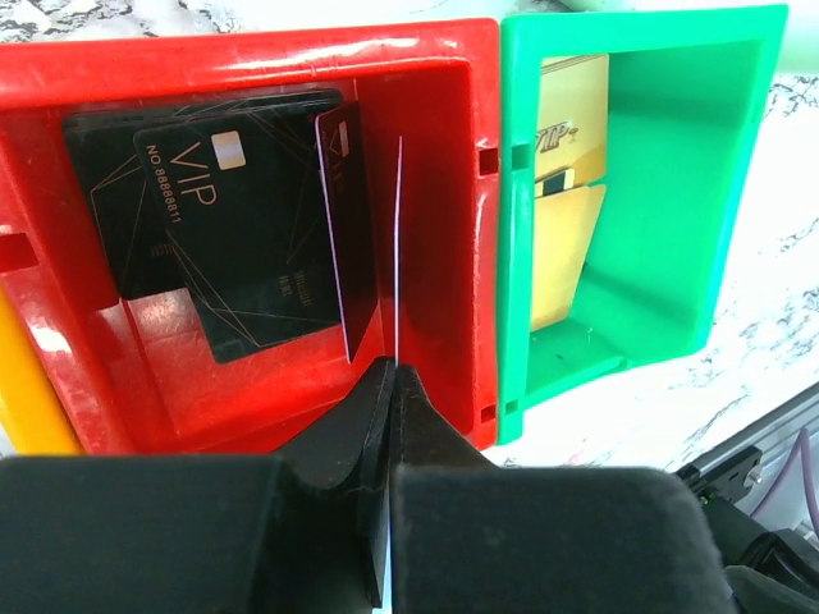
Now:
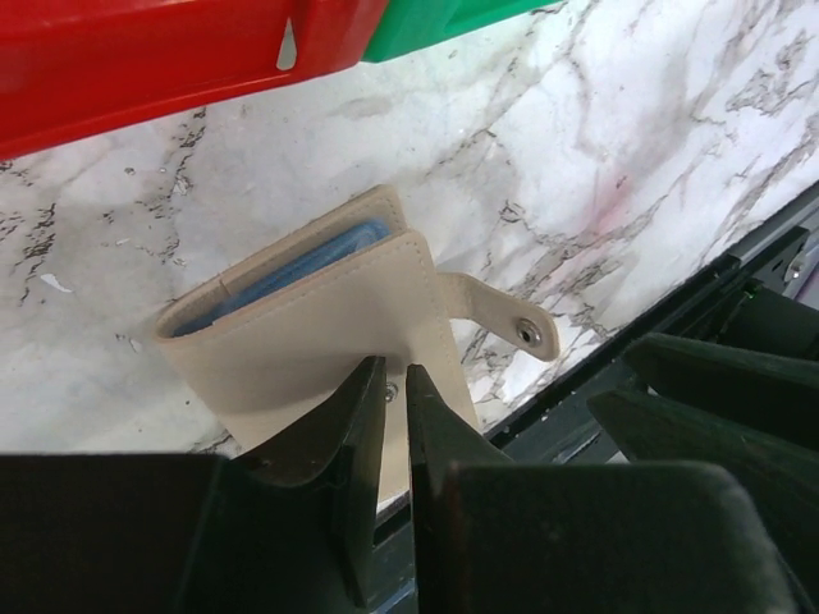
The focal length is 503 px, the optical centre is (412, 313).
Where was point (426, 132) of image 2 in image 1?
hidden
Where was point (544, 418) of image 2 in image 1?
hidden
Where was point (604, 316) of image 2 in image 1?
hidden
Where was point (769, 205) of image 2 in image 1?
[717, 436]
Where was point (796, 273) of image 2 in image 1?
[756, 480]
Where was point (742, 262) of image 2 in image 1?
[701, 473]
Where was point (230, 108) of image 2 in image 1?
hidden
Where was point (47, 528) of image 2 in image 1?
on the gripper
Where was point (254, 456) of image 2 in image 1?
on the gripper
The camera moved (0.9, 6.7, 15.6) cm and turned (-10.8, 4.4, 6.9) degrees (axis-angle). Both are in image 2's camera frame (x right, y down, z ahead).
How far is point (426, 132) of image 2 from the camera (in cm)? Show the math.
Match in image 1: hidden, so can't triangulate
Depth by eye ≈ 15.4 cm
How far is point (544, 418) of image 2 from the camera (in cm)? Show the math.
Match in image 1: hidden, so can't triangulate
Depth by eye ≈ 30.7 cm
